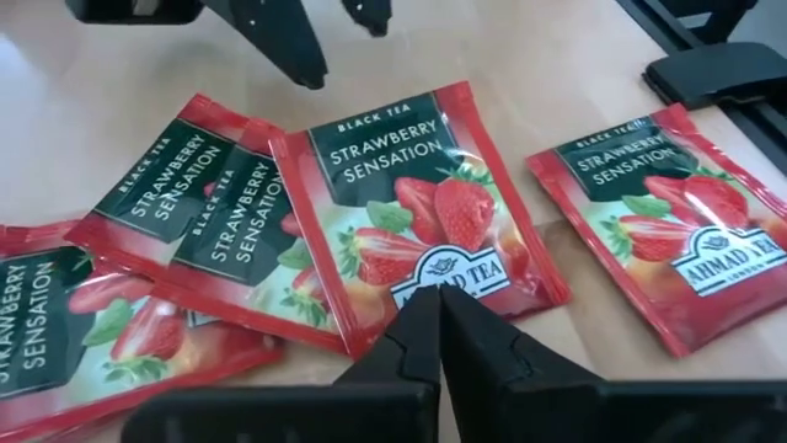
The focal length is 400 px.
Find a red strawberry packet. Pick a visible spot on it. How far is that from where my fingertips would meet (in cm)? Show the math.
Where the fingertips would meet: pixel (433, 295), depth ≈ 11.0 cm
Red strawberry packet: pixel (679, 220), depth ≈ 11.7 cm
Ahead = object depth − fingertip depth = 11.7 − 11.0 = 0.7 cm
Right of the fingertips ≈ 7.4 cm
Down from the fingertips ≈ -2.1 cm
Straight-line distance = √(ahead² + right² + down²) = √(0.7² + 7.4² + (-2.1)²) = 7.7 cm
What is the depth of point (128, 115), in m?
0.174
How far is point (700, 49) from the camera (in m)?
0.155
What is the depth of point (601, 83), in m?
0.160
